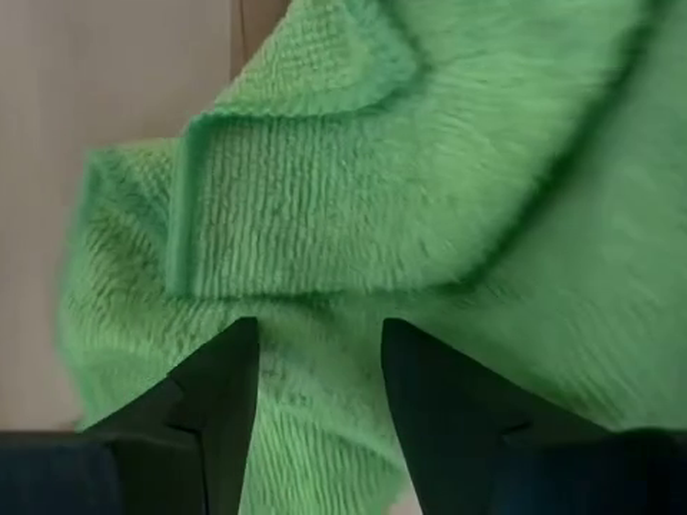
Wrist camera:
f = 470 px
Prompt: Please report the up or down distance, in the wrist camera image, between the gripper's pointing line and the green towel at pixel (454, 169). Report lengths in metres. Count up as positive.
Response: 0.04

